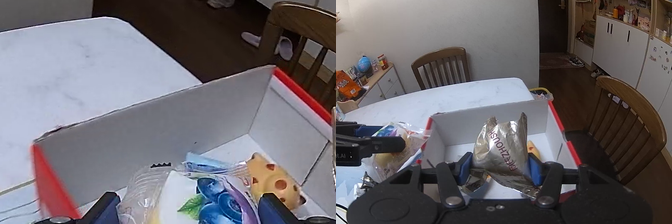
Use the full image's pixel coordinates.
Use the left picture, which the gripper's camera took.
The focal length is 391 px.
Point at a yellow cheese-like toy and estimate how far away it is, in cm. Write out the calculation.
Location: (272, 183)
Opposite edges: (247, 169), (301, 205)
Apparent size = √((301 - 247)² + (205 - 169)²) = 65 px
Actual size ≈ 6.7 cm
Distance from the camera = focal length × actual size / apparent size = 391 × 6.7 / 65 = 40.3 cm
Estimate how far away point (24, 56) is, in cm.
52.7
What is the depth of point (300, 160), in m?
0.44
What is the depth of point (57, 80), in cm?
50.5
